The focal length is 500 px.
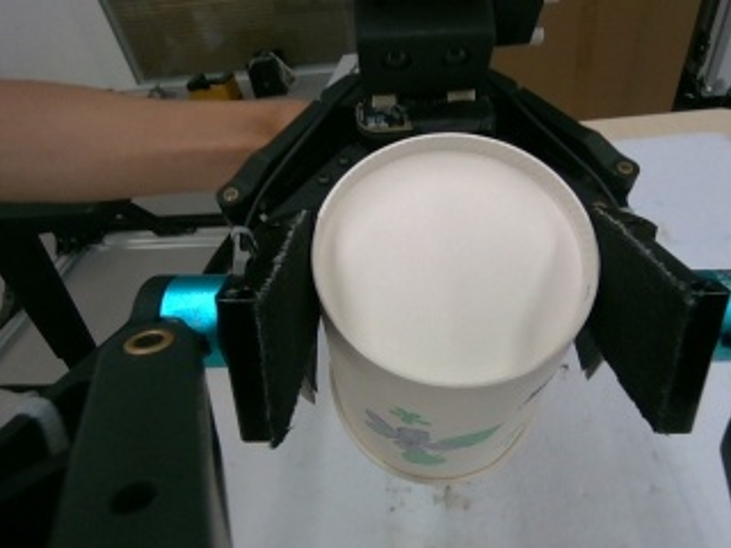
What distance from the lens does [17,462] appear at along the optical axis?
0.212 feet

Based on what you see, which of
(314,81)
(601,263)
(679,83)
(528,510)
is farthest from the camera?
(314,81)

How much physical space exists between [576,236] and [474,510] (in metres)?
0.217

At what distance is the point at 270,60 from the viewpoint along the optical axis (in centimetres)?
255.1

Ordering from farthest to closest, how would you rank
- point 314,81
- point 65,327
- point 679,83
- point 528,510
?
1. point 314,81
2. point 679,83
3. point 65,327
4. point 528,510

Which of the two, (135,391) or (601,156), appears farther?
(601,156)

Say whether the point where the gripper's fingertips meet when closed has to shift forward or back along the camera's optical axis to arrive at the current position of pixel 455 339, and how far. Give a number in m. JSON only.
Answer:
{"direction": "back", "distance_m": 0.024}

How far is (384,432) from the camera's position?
107 millimetres

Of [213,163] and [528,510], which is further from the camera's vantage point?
[213,163]

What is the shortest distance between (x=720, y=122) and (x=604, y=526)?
0.546 metres

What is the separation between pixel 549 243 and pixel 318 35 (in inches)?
105.88

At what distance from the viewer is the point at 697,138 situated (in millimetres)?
510

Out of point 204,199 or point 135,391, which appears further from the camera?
point 204,199

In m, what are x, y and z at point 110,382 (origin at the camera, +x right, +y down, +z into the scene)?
(-0.031, 0.013, 0.064)

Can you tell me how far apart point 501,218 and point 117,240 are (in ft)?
6.089

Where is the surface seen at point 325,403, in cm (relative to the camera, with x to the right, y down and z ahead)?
(-2.5, 8.5, 33.1)

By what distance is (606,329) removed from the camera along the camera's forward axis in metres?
0.091

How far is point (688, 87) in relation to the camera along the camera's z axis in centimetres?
178.4

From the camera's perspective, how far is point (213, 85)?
245.4cm

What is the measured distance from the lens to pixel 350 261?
0.095 m

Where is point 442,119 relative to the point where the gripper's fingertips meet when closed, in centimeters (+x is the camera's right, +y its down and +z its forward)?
(0.6, -5.7, 5.1)

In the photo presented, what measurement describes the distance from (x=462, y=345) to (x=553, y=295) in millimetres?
20

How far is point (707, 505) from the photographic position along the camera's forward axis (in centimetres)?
24.1

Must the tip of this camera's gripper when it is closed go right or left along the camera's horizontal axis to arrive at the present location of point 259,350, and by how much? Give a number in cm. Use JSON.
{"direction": "left", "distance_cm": 3.5}

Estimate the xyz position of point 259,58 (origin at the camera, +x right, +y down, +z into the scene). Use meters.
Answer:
(-0.530, -1.092, 2.560)

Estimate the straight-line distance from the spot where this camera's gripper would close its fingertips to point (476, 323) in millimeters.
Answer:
23

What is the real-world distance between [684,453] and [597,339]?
0.233m
